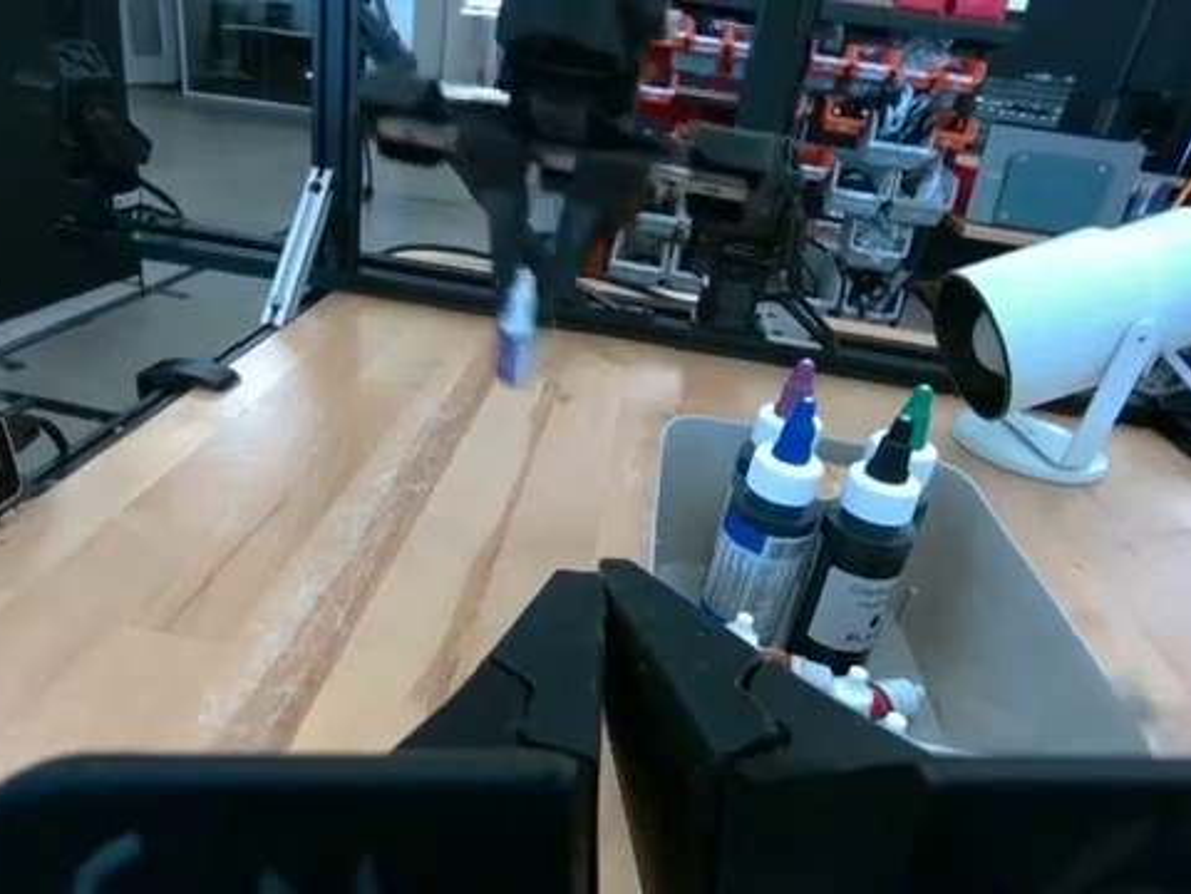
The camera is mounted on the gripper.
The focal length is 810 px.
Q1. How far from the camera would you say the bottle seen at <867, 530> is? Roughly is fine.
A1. 31 centimetres.

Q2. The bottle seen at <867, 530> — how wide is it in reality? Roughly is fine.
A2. 3 centimetres.

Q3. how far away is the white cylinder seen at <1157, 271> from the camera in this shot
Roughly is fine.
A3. 50 centimetres.

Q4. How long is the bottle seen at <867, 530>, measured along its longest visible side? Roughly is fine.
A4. 10 centimetres.

